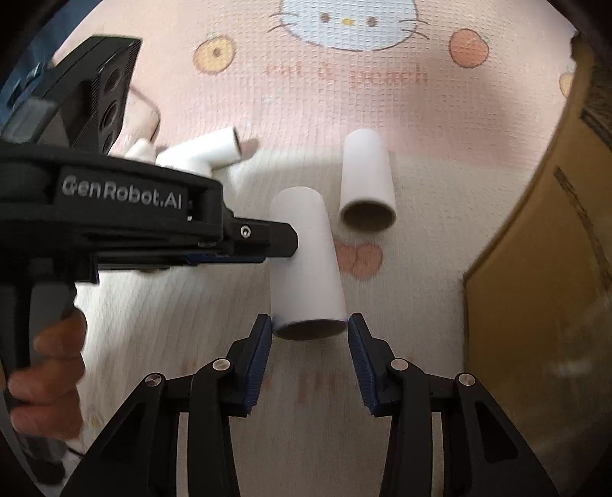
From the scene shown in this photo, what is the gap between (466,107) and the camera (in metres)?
0.214

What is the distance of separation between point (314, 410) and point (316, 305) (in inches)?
3.66

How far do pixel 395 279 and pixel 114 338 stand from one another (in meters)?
0.308

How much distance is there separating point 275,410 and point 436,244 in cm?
21.4

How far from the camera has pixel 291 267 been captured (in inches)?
5.55

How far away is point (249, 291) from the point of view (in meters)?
0.209

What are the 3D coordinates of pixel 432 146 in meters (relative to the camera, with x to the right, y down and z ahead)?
(0.174, -0.152, 0.266)

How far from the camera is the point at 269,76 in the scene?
0.848 ft

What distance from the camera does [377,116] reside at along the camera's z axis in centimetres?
27.6

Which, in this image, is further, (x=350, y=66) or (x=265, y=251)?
(x=350, y=66)

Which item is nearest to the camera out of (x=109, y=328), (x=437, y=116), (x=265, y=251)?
(x=265, y=251)

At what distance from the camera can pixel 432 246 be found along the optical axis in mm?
214

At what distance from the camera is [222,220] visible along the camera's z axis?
81mm

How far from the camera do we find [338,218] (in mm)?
240

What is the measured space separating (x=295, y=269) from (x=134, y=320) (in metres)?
0.201

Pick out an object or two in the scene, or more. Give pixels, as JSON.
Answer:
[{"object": "cardboard box", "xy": [536, 268]}]

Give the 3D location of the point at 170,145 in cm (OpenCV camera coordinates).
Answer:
(-23.4, -19.2, 32.4)

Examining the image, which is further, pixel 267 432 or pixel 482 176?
pixel 482 176
